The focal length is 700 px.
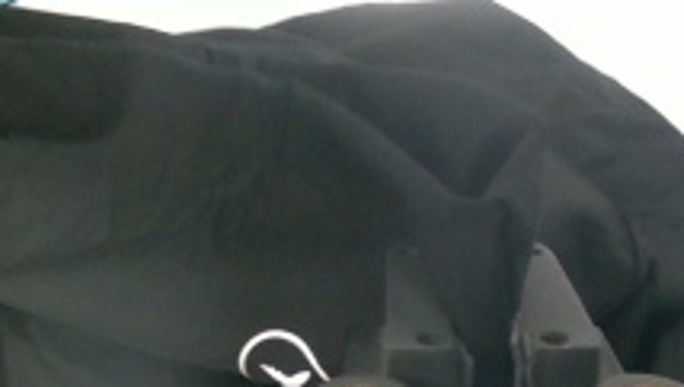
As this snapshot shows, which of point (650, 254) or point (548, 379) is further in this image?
point (650, 254)

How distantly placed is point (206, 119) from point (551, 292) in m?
0.115

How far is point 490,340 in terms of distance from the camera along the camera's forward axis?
85 mm

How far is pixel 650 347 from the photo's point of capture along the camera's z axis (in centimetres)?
15.6

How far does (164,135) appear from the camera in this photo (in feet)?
0.605

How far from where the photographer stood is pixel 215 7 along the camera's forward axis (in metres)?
0.371

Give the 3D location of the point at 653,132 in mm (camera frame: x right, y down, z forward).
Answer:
(90, -18, 195)

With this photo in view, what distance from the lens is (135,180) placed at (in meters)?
0.187

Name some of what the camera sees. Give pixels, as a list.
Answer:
- cloth (337, 199)

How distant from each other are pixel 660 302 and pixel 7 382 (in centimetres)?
17.6

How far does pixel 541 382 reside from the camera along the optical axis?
7.5cm

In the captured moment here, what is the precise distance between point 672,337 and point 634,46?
0.412ft

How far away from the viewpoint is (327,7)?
333 mm

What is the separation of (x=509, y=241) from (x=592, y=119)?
0.119 metres

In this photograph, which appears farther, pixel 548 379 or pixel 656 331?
pixel 656 331

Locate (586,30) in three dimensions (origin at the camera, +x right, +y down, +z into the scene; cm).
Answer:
(9.2, -6.1, 25.8)

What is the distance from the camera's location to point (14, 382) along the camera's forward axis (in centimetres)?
19.9
